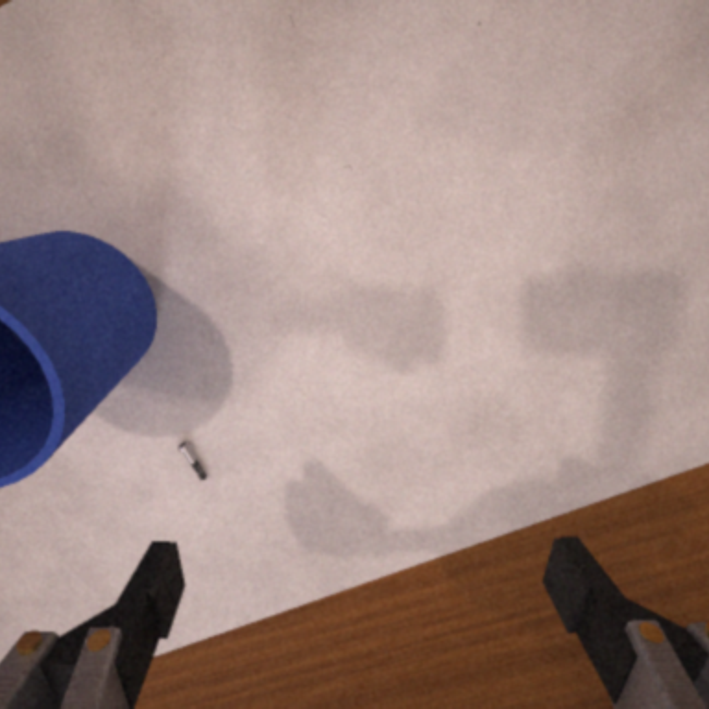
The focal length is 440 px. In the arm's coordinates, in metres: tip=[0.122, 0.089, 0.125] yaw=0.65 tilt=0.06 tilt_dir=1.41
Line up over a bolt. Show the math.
Bolt: pixel (192, 460)
Going straight down, the gripper lands at: (342, 404)
Offset right in the picture ≈ -0.075 m
Offset up in the picture ≈ -0.026 m
Picture right, in the arm's axes = (cos(yaw), sin(yaw)) = (cos(0.65), sin(0.65)) = (0.796, 0.605)
Picture up, in the arm's axes = (-sin(yaw), cos(yaw)) = (-0.605, 0.796)
Move = offset right · picture right + offset up · picture up = -0.075 · (0.796, 0.605) + (-0.026) · (-0.605, 0.796) = (-0.044, -0.066) m
New position = tip + move = (0.122, 0.089) + (-0.044, -0.066) = (0.078, 0.023) m
Distance to move = √((-0.044)² + (-0.066)²) = 0.079 m
Lined up before the move (within 0.02 m)? 0.079 ≥ 0.02, so no
